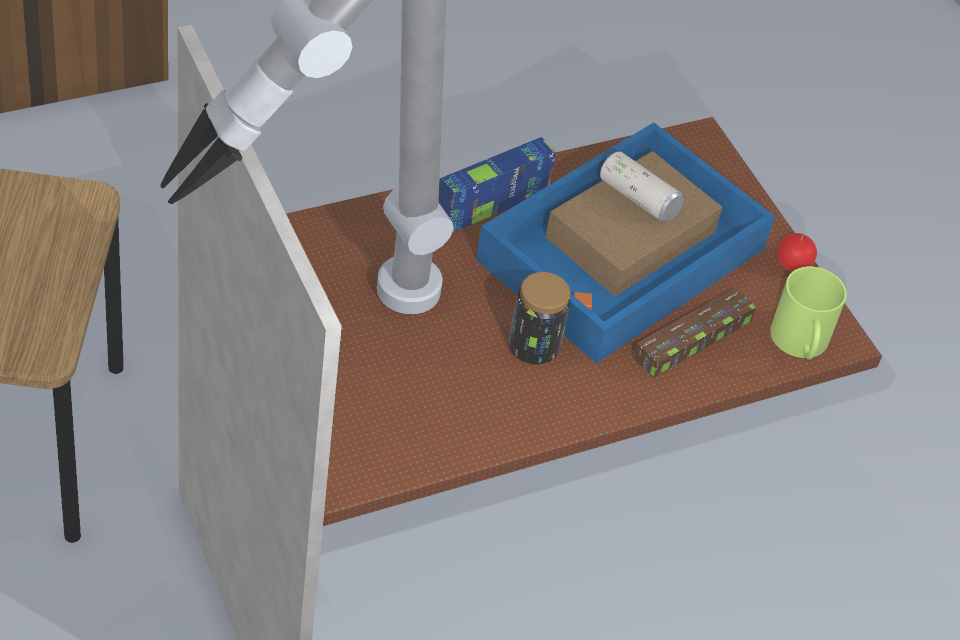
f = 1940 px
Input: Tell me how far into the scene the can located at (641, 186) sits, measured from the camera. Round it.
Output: It's 10 ft away.
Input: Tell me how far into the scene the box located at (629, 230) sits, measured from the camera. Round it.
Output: It's 10 ft away.
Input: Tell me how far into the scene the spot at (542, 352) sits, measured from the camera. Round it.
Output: It's 9 ft away.
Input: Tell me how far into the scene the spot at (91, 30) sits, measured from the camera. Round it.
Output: It's 13 ft away.
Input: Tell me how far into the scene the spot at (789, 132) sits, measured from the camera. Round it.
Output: It's 14 ft away.
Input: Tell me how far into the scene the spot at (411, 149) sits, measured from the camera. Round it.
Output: It's 9 ft away.
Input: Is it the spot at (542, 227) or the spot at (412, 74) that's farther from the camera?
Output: The farther one is the spot at (542, 227).
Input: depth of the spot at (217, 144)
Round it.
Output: It's 8 ft away.
